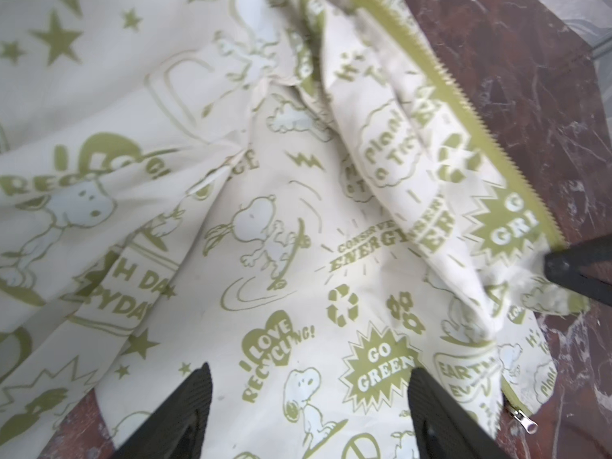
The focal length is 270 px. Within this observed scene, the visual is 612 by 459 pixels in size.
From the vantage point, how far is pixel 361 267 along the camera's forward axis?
187mm

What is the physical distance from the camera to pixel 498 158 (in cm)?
15.9

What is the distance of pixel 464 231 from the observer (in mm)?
167

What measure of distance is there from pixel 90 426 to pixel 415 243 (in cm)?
18.6

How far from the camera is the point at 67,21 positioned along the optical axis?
0.266 ft

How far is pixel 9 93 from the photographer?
0.267ft

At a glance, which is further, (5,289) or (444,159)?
(444,159)

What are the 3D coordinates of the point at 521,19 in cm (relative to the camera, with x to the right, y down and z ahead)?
(35.3, -32.0, 43.5)

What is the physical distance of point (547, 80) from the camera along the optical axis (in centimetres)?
44.2

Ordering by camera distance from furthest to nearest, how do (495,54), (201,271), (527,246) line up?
(495,54)
(527,246)
(201,271)

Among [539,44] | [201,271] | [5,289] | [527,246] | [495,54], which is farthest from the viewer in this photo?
[539,44]

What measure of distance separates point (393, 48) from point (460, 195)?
89 mm

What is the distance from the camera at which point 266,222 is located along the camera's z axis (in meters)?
0.16

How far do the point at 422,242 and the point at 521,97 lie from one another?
15.60 inches

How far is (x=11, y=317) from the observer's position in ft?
0.30

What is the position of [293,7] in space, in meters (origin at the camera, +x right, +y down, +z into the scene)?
(-0.007, -0.112, 0.145)

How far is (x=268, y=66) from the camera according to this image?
0.11 metres

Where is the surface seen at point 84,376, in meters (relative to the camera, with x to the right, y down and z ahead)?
(-0.088, 0.054, 0.108)

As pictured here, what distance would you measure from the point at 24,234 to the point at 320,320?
0.14 meters

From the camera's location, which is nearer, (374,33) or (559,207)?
(374,33)

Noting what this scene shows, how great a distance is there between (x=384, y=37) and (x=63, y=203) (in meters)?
0.17

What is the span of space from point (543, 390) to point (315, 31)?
36.8 centimetres

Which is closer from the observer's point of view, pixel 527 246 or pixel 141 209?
pixel 141 209
